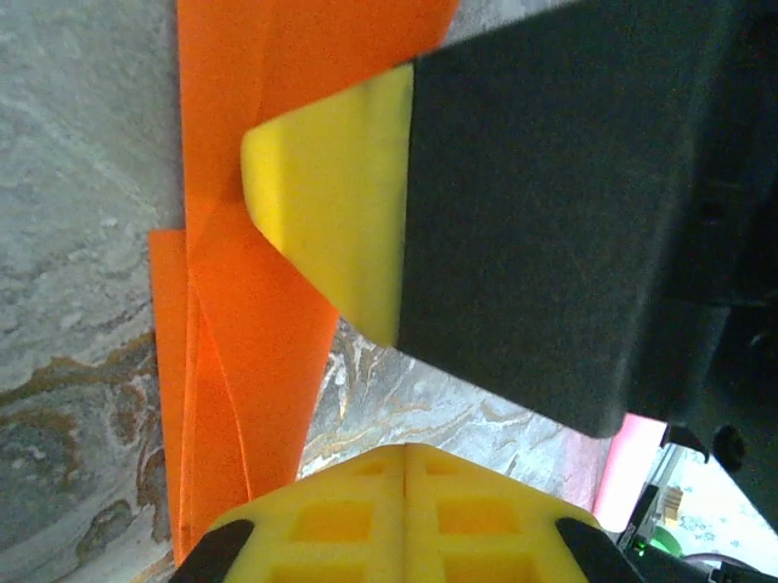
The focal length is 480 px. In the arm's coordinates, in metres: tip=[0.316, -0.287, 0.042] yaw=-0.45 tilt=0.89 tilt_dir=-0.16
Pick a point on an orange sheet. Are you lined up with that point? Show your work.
Orange sheet: pixel (244, 328)
Spot straight below the gripper: (315, 428)
Error right in the image ≈ -0.017 m
Error up in the image ≈ 0.028 m
Image right, in the arm's axes = (cos(yaw), sin(yaw)) = (cos(-0.45), sin(-0.45)) = (0.900, -0.435)
Image up, in the arm's axes = (-sin(yaw), cos(yaw)) = (0.435, 0.900)
Move = error right × image right + error up × image up = -0.017 × (0.900, -0.435) + 0.028 × (0.435, 0.900) = (-0.003, 0.033) m
Target = tip + move = (0.316, -0.287) + (-0.003, 0.033) = (0.313, -0.254) m
Length of the move = √((-0.003)² + 0.033²) = 0.033 m
Lined up (within 0.02 m)? 0.033 ≥ 0.02, so no
